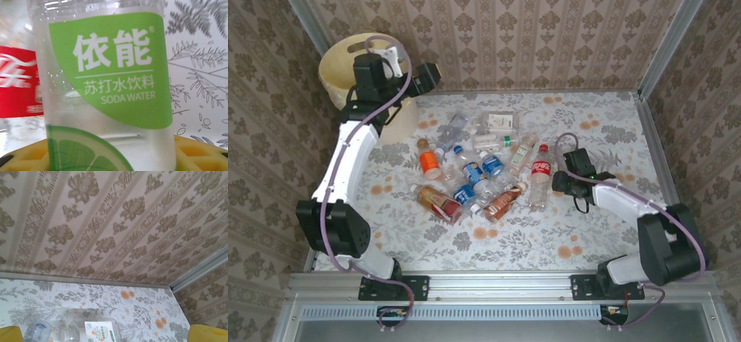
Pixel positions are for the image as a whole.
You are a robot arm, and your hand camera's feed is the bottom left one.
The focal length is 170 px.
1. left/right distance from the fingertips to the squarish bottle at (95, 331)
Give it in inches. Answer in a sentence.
The side offset from the fingertips to the squarish bottle at (95, 331) works out to 0.7 inches to the left.
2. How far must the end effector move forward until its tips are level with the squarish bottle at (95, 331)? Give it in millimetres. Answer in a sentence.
Depth-wise, along the approach, the squarish bottle at (95, 331) lies in front of the fingers by 254 millimetres.
